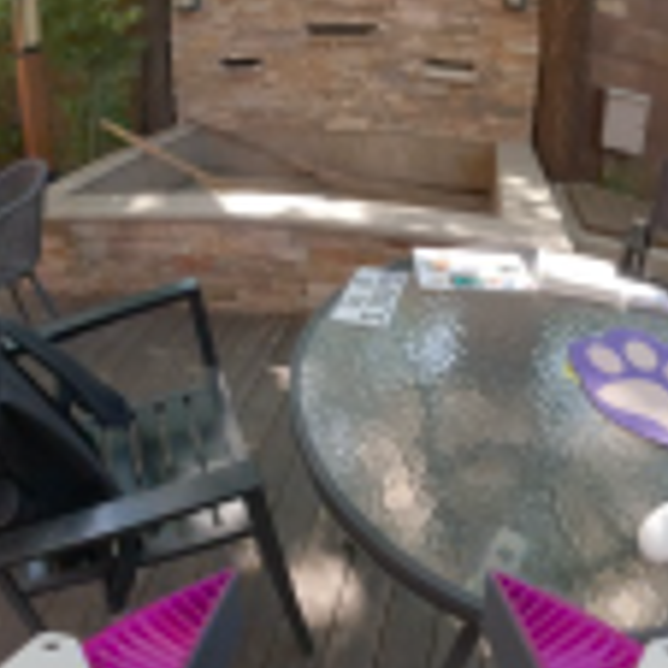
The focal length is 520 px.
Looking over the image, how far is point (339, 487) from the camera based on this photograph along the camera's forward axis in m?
0.512

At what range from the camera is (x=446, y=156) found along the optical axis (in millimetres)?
3362

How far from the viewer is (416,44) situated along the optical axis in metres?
2.993

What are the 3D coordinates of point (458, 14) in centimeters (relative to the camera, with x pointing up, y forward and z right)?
(208.7, 279.9, 75.5)

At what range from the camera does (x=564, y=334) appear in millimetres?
739

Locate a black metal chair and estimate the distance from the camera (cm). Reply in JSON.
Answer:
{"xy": [121, 523], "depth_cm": 58.1}

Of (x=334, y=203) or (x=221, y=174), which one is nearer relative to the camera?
(x=334, y=203)

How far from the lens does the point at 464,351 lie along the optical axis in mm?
701

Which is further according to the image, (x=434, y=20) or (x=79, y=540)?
(x=434, y=20)

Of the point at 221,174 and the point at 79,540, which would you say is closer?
the point at 79,540

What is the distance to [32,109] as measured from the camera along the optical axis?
2.805 meters

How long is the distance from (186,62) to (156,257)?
220.1 centimetres

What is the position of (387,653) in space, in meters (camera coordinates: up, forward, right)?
(-0.697, 0.978, 0.111)

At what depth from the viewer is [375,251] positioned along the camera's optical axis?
1858 mm

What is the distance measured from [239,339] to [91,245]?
35.20 inches

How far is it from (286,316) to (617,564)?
180.8cm

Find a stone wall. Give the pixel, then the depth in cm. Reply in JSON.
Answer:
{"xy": [351, 26], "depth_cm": 302.8}

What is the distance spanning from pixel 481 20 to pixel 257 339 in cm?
251.5

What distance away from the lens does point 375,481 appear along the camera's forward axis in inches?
20.39

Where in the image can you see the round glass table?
[440, 469]
